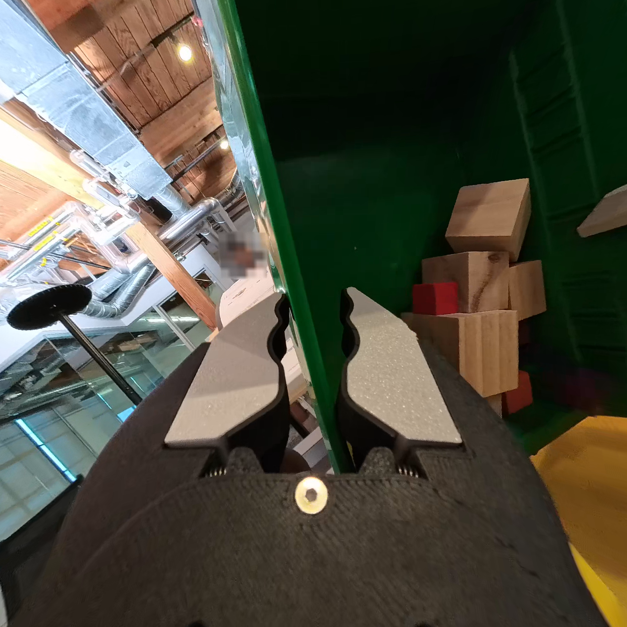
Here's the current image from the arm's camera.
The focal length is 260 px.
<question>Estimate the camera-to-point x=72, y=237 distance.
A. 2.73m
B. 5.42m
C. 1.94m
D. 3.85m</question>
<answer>A</answer>
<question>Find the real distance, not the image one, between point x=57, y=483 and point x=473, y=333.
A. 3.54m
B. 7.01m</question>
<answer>B</answer>
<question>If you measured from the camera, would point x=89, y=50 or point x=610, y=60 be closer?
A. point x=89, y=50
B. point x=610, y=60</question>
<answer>B</answer>
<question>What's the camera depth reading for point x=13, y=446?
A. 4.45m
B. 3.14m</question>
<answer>A</answer>
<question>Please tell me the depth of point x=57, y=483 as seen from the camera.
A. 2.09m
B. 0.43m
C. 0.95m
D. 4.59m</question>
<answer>D</answer>
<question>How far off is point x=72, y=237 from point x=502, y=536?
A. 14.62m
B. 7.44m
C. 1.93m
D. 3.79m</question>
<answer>D</answer>
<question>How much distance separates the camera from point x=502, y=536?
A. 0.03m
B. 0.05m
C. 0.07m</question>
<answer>B</answer>
